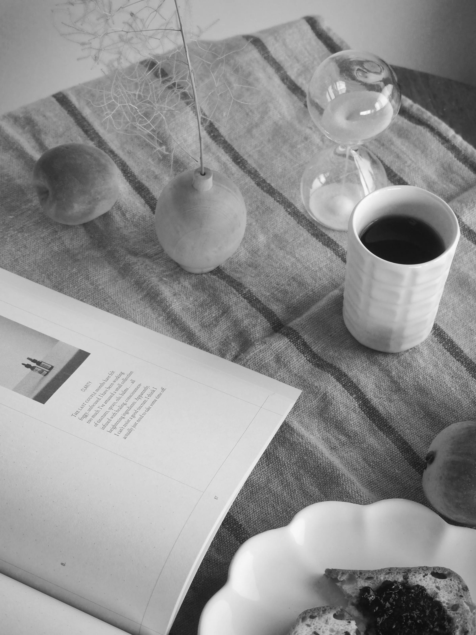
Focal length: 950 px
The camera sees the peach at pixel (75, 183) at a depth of 75.7 centimeters.
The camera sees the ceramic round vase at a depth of 70.1 centimeters.
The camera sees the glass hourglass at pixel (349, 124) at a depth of 72.7 centimeters.
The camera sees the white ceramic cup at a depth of 64.0 centimeters.
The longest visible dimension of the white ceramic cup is 11.5 centimeters.
